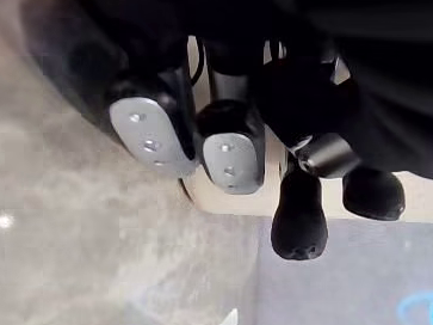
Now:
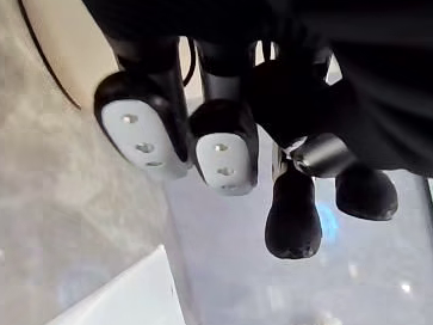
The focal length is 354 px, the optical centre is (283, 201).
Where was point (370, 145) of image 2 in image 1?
on the gripper
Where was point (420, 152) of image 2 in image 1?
on the gripper
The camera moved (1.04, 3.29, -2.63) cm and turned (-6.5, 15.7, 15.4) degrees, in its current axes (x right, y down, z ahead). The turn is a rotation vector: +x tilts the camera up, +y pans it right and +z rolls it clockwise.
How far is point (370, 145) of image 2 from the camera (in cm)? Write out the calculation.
Match in image 1: it moves with the camera, so can't triangulate
Estimated depth ≈ 7.8 cm
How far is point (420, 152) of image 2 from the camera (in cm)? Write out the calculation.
Match in image 1: it moves with the camera, so can't triangulate
Estimated depth ≈ 6.5 cm
